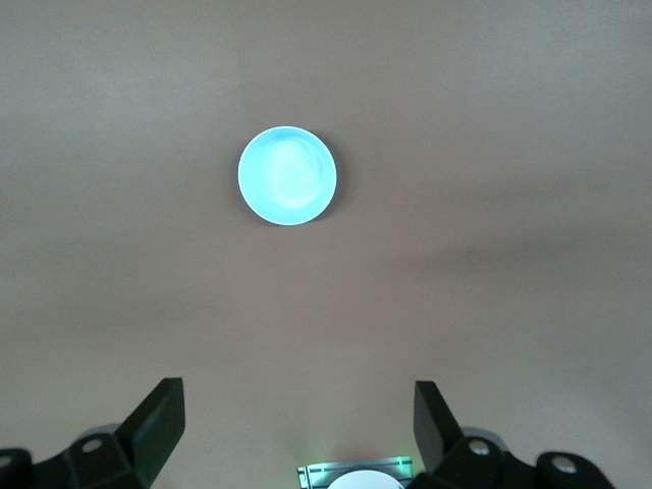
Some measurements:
Depth estimate for the blue bowl @ 287,174, please. In m, please. Leave out the unit. 0.518
checking depth order, the spot at pixel 357,138 or the spot at pixel 471,463 nearer the camera? spot at pixel 471,463
Which is farther from the spot the photo was taken from, the spot at pixel 620,184 or the spot at pixel 24,409? spot at pixel 24,409
If you measured straight from the spot at pixel 524,18 to the blue bowl @ 287,174 with a ruler, what would you get in m? Leave out the unit. 0.341
the spot at pixel 508,390 or the spot at pixel 606,58 nearer to camera spot at pixel 606,58
Find the distance between the spot at pixel 606,58 and the spot at pixel 357,138. In m, please. Leave out the unit. 0.318
